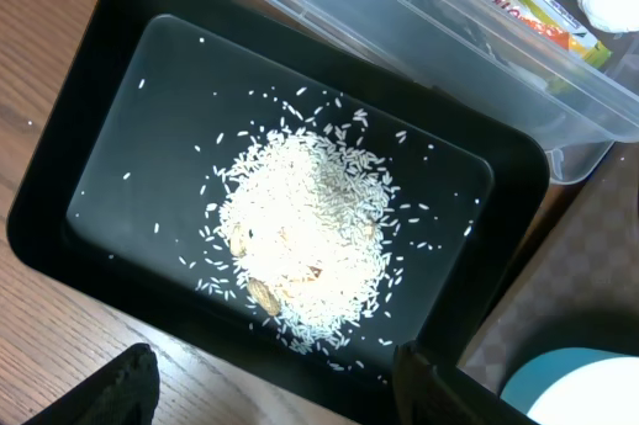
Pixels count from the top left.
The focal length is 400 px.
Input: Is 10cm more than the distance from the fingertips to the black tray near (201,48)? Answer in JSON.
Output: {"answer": false}
